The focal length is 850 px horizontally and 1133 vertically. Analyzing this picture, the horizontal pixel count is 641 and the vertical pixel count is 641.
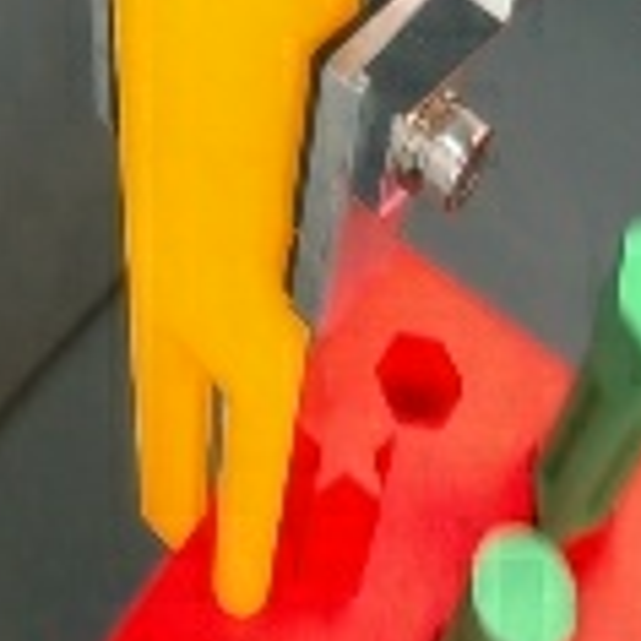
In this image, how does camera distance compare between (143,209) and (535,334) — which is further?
(535,334)

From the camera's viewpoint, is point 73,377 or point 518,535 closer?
point 518,535

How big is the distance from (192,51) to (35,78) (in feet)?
0.997

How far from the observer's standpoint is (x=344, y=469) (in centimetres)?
29.0

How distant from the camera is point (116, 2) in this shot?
13.4 cm

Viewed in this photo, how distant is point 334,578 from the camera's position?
32.4 centimetres

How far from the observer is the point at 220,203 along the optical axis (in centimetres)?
14.3

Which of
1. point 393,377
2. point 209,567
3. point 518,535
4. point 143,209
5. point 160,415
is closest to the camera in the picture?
point 143,209

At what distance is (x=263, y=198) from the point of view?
0.136 meters

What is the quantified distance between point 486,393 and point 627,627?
8.6 centimetres

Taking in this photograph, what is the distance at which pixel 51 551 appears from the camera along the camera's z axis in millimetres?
368

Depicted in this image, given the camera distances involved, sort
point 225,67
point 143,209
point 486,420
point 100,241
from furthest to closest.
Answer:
point 100,241
point 486,420
point 143,209
point 225,67

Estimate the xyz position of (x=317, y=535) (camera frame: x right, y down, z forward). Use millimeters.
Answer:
(-2, 57, 305)

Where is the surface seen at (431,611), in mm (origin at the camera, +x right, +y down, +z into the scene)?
(40, 82, 326)

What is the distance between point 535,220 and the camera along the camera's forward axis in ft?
1.625

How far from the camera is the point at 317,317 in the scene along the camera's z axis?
5.35 inches

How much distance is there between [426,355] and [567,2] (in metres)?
0.283

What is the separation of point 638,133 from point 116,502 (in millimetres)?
349

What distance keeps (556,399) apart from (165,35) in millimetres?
282

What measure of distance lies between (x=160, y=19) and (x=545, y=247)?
38.6 cm

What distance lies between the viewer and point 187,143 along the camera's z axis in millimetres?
139

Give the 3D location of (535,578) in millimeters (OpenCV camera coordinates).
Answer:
(67, 61, 282)

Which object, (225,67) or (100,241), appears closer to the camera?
(225,67)
